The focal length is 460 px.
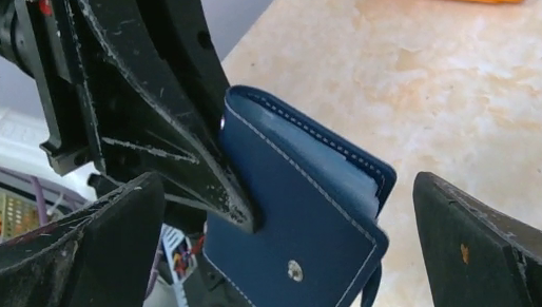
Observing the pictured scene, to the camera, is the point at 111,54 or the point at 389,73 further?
the point at 389,73

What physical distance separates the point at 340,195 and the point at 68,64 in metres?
0.12

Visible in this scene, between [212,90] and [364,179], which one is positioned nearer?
[364,179]

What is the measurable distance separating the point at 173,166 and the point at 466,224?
12.9cm

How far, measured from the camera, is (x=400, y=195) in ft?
1.32

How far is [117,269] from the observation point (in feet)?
0.37

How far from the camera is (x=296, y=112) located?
0.564ft

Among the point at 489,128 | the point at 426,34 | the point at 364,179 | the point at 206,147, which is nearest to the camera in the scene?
the point at 364,179

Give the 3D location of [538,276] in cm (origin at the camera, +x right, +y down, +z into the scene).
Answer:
(4.4, 2.0, 7.3)

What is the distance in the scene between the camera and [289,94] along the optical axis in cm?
58.1

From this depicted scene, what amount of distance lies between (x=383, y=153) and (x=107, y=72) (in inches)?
12.03

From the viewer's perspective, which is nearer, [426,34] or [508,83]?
[508,83]

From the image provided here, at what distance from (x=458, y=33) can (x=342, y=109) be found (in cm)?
14.4

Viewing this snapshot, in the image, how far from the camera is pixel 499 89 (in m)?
0.38

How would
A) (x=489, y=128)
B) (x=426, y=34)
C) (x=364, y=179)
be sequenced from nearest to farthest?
(x=364, y=179) < (x=489, y=128) < (x=426, y=34)

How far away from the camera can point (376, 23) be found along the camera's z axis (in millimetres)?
521

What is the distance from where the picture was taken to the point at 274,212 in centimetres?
17.8

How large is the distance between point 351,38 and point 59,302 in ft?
1.65

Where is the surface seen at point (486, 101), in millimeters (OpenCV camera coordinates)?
(187, -44, 380)

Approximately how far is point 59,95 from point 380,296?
0.29m

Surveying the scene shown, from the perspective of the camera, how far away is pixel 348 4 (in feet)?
1.89

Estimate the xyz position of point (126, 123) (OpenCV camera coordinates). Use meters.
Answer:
(-0.064, -0.013, 0.206)

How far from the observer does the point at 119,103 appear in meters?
0.20
